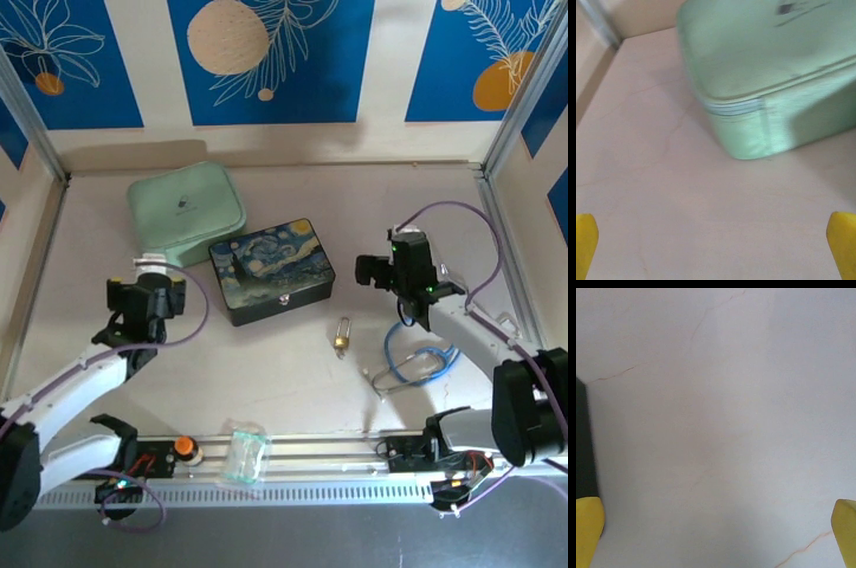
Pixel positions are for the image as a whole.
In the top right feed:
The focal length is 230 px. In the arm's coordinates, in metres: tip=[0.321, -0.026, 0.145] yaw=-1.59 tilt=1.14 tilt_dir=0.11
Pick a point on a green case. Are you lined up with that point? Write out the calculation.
Green case: pixel (783, 76)
Going straight down, the gripper lands at: (754, 270)
Error right in the picture ≈ 0.051 m
Error up in the picture ≈ 0.124 m
Picture right, in the arm's axes = (cos(yaw), sin(yaw)) = (cos(-1.59), sin(-1.59)) = (-0.019, -1.000)
Picture up, in the arm's axes = (-sin(yaw), cos(yaw)) = (1.000, -0.019)
Move = error right * picture right + error up * picture up = 0.051 * (-0.019, -1.000) + 0.124 * (1.000, -0.019) = (0.123, -0.053) m
Goal = tip + move = (0.321, -0.026) + (0.123, -0.053) = (0.444, -0.079) m
Length of the move = sqrt(0.123^2 + (-0.053)^2) = 0.134 m
Lined up (within 0.02 m)? 0.134 >= 0.02, so no
